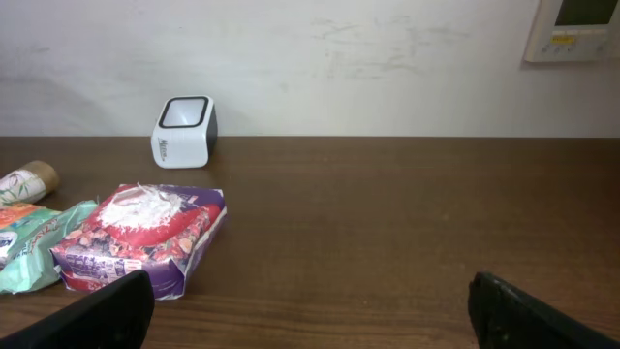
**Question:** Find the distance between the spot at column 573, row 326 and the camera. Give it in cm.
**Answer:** 6.2 cm

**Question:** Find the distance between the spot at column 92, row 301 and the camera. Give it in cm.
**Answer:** 7.3 cm

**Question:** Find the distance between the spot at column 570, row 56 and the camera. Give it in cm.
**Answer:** 51.6 cm

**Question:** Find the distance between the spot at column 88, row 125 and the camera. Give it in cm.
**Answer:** 64.8 cm

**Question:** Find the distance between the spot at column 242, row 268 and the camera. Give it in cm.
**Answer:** 32.9 cm

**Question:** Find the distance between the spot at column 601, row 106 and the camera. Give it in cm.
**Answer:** 56.3 cm

